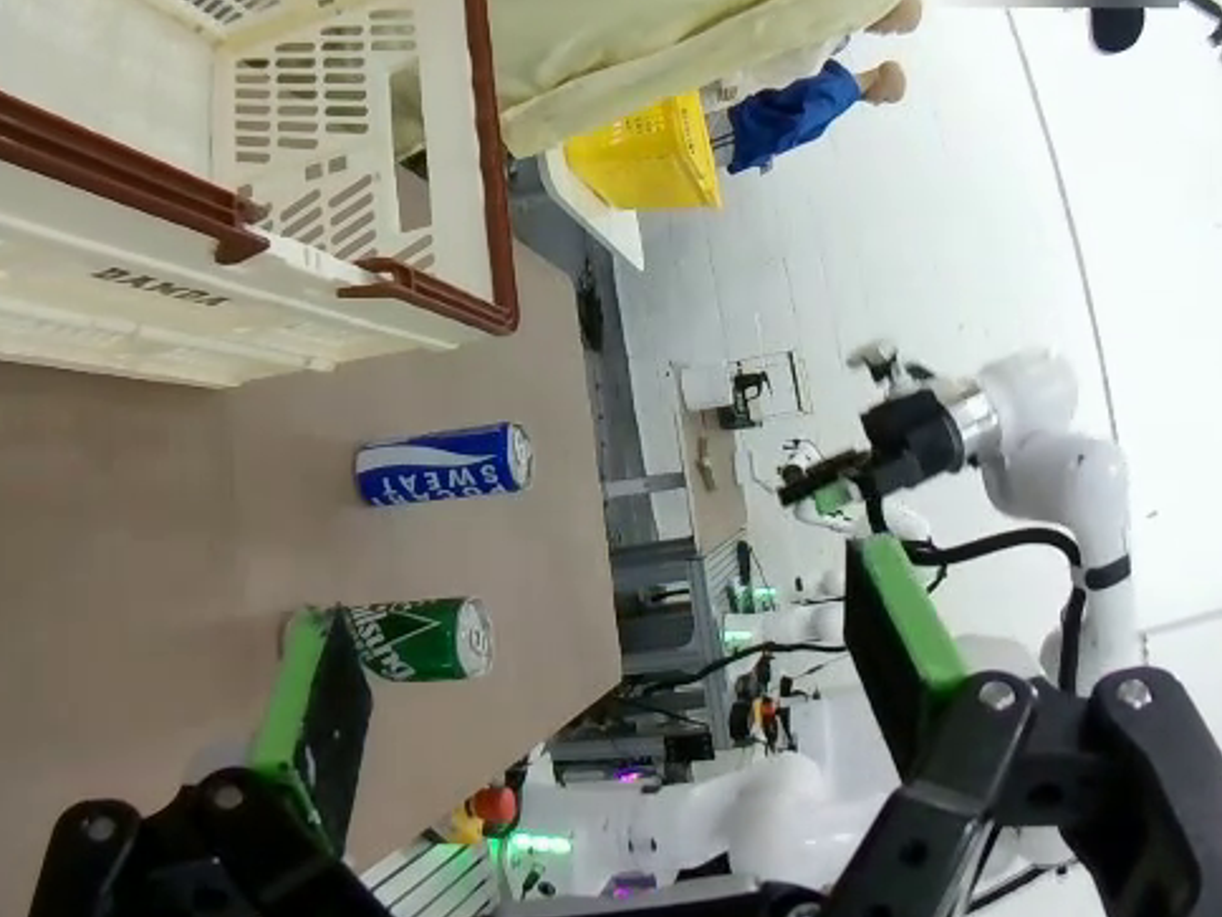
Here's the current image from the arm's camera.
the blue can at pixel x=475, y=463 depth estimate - 66.8 cm
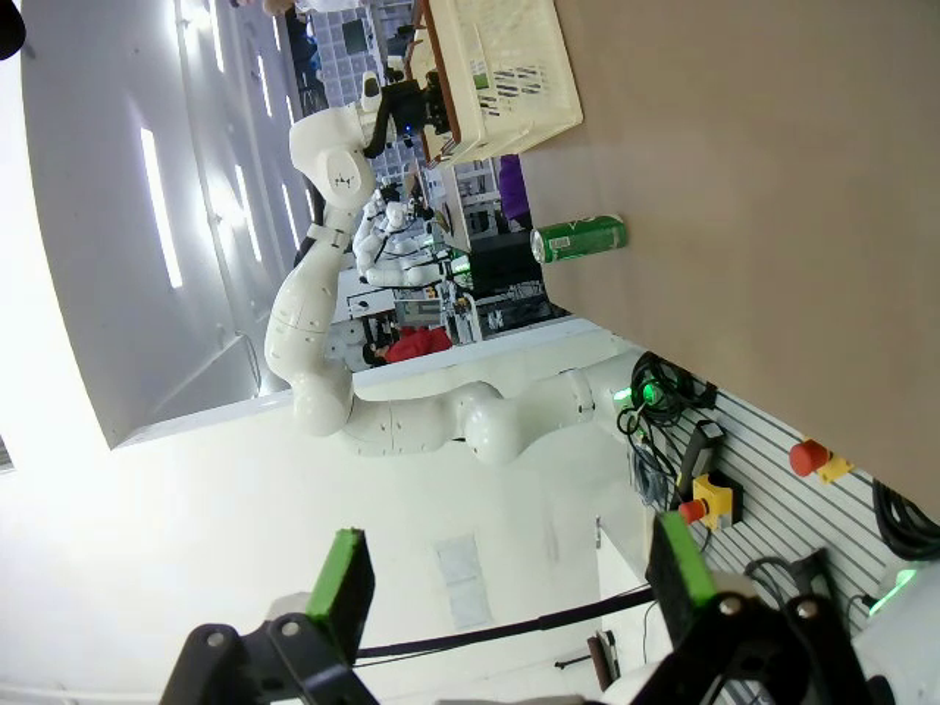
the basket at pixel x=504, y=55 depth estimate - 69.8 cm
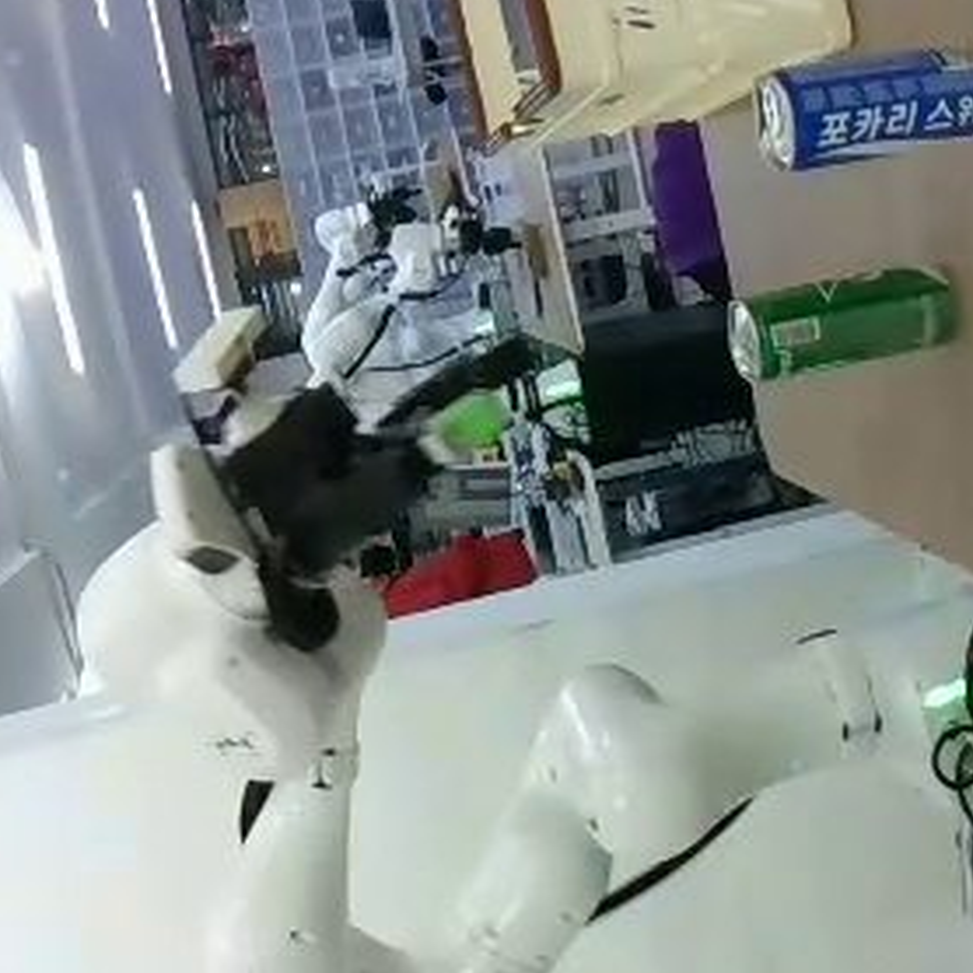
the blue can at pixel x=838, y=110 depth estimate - 55.4 cm
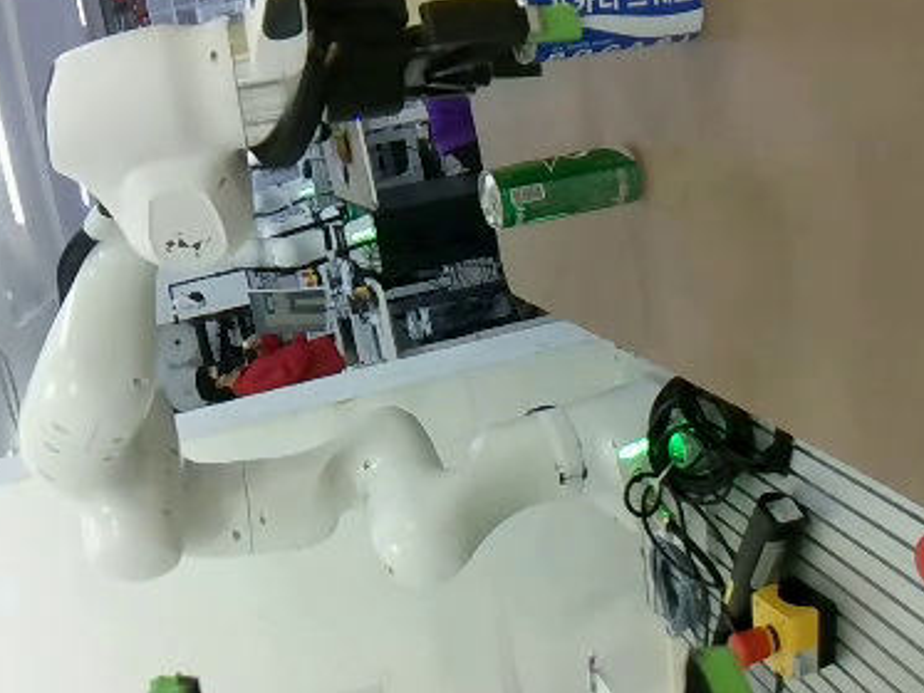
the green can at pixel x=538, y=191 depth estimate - 71.0 cm
